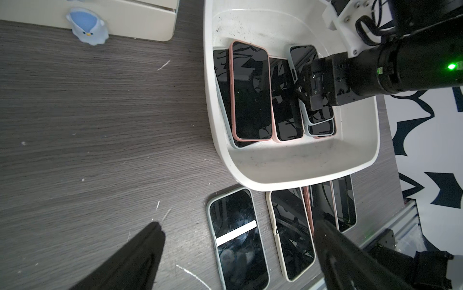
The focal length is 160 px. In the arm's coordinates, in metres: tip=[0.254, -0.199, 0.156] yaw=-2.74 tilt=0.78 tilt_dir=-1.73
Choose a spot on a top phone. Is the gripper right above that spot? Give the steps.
Top phone: at (249, 63)
Spot straight below the gripper: (186, 197)
Gap right in the image ≈ 0.085 m
Gap up in the image ≈ 0.193 m
Image right, in the arm's axes = (cos(yaw), sin(yaw)) = (cos(-2.74), sin(-2.74)) = (-0.920, -0.391)
Image up, in the arm's axes = (-sin(yaw), cos(yaw)) = (0.391, -0.920)
Move = gap right · image right + gap up · image up = 0.085 · (-0.920, -0.391) + 0.193 · (0.391, -0.920) = (-0.003, -0.211) m
New position = tip + move = (0.254, -0.199) + (-0.003, -0.211) = (0.251, -0.410) m
Distance to move = √((-0.003)² + (-0.211)²) = 0.211 m
Lined up (within 0.02 m)? 0.211 ≥ 0.02, so no
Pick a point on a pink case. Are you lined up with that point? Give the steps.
Pink case: at (230, 49)
Spot straight below the gripper: (186, 197)
Gap right in the image ≈ 0.051 m
Gap up in the image ≈ 0.204 m
Image right, in the arm's axes = (cos(yaw), sin(yaw)) = (cos(-2.74), sin(-2.74)) = (-0.920, -0.391)
Image up, in the arm's axes = (-sin(yaw), cos(yaw)) = (0.391, -0.920)
Move = gap right · image right + gap up · image up = 0.051 · (-0.920, -0.391) + 0.204 · (0.391, -0.920) = (0.033, -0.208) m
New position = tip + move = (0.254, -0.199) + (0.033, -0.208) = (0.287, -0.407) m
Distance to move = √(0.033² + (-0.208)²) = 0.211 m
Lined up (within 0.02 m)? 0.211 ≥ 0.02, so no
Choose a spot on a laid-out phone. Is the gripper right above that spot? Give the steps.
Laid-out phone: at (241, 262)
Spot straight below the gripper: (186, 197)
Gap right in the image ≈ 0.085 m
Gap up in the image ≈ -0.092 m
Image right, in the arm's axes = (cos(yaw), sin(yaw)) = (cos(-2.74), sin(-2.74)) = (-0.920, -0.391)
Image up, in the arm's axes = (-sin(yaw), cos(yaw)) = (0.391, -0.920)
Move = gap right · image right + gap up · image up = 0.085 · (-0.920, -0.391) + (-0.092) · (0.391, -0.920) = (-0.114, 0.051) m
New position = tip + move = (0.254, -0.199) + (-0.114, 0.051) = (0.140, -0.148) m
Distance to move = √((-0.114)² + 0.051²) = 0.125 m
Lined up (within 0.02 m)? 0.125 ≥ 0.02, so no
